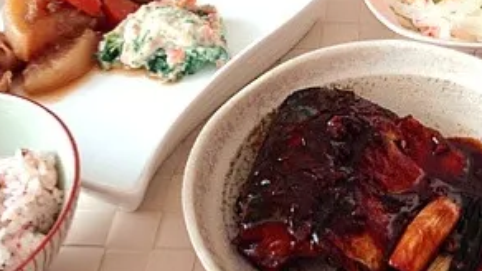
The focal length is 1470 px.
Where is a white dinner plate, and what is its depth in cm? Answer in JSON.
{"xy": [122, 99], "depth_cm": 75.0}
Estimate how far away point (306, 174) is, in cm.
65.3
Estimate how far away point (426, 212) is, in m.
0.639
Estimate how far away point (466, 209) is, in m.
0.644
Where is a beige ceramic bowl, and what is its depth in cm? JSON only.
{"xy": [431, 103], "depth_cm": 71.2}
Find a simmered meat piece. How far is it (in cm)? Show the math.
Pixel: (337, 182)
Edge pixels: (236, 238), (434, 131)
Span in pixels = sqrt((434 - 236)**2 + (238 - 131)**2) = 225 px
Actual span ~ 10.0 cm
Distance from the camera = focal length * actual span / span in pixels = 1470 * 10.0 / 225 = 65.3 cm
